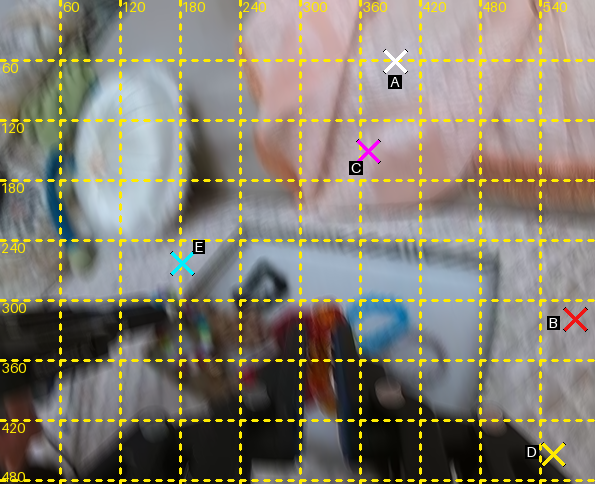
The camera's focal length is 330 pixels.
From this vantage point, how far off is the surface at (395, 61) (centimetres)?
33.3
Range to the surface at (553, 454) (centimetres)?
15.1
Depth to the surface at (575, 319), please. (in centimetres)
22.1
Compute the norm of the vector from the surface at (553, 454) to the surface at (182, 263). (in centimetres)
53.8
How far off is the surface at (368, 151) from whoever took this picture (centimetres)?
40.5
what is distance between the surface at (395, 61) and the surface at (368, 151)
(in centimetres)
12.2
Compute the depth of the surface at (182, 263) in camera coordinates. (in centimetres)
51.3
